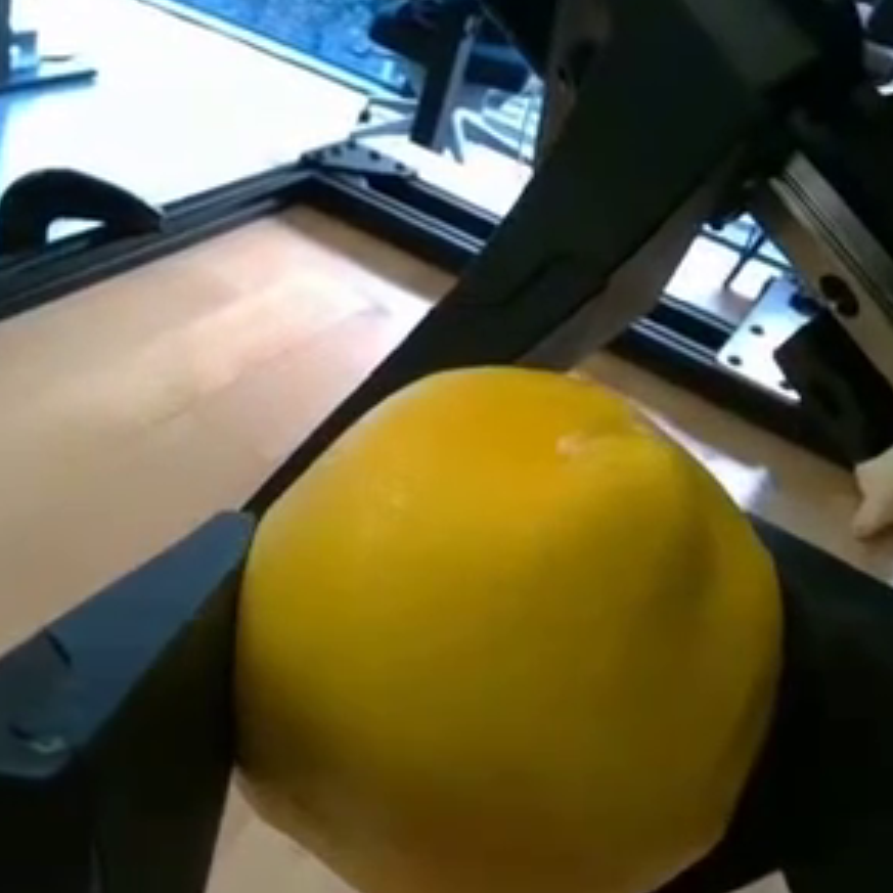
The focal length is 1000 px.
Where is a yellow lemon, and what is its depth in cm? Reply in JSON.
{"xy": [510, 645], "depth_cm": 7.6}
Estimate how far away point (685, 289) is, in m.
0.633
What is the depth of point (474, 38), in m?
2.160
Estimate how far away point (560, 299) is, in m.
0.116
